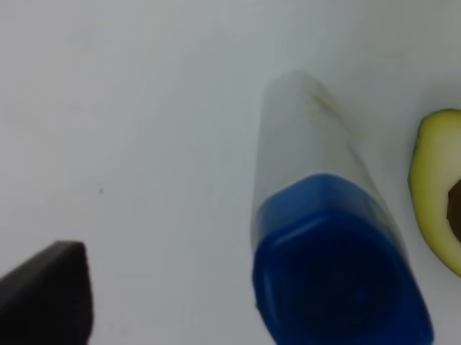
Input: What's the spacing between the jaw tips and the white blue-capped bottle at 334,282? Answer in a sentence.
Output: The gap between the jaw tips and the white blue-capped bottle at 334,282 is about 0.5 cm.
